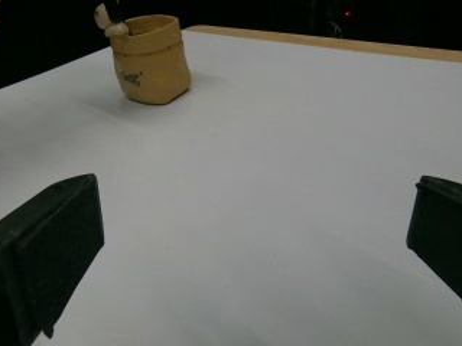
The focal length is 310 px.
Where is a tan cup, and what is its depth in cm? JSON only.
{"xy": [150, 67], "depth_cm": 32.0}
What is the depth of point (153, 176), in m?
0.25
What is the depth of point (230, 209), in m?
0.21
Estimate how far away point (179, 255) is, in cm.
18.6
